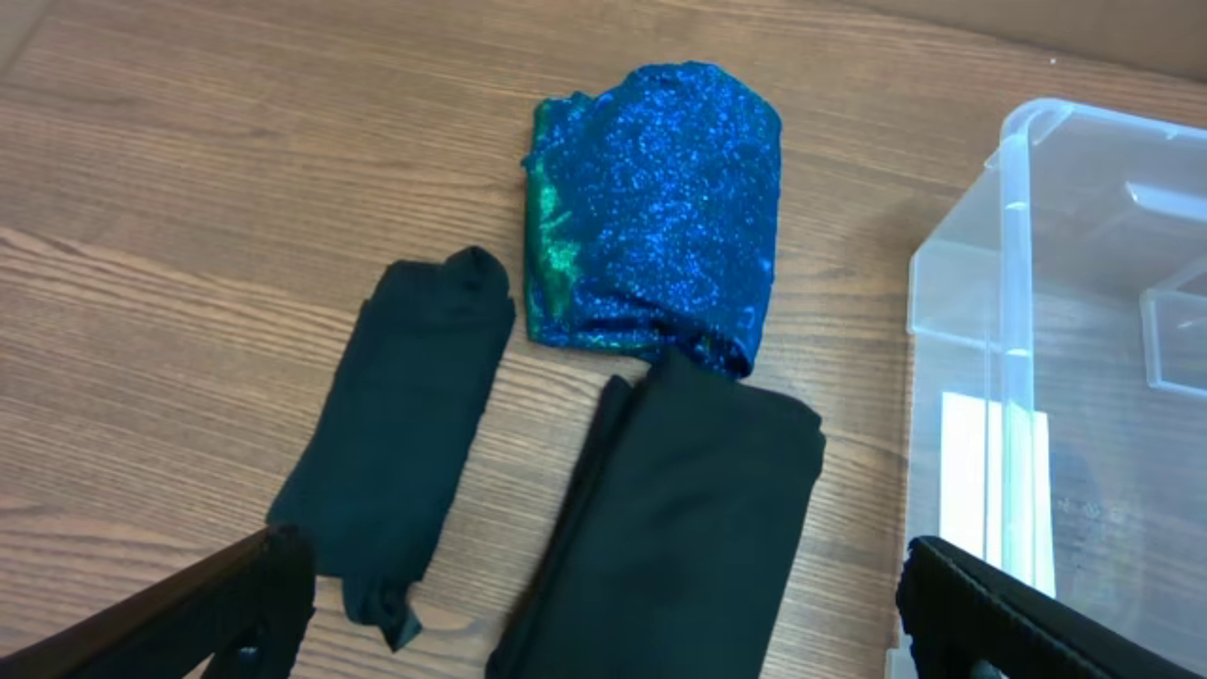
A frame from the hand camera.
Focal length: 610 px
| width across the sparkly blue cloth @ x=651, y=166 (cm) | 16.1 |
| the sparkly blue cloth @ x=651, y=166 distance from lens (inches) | 14.9 |
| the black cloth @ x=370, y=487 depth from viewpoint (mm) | 351 |
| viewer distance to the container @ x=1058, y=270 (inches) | 16.8 |
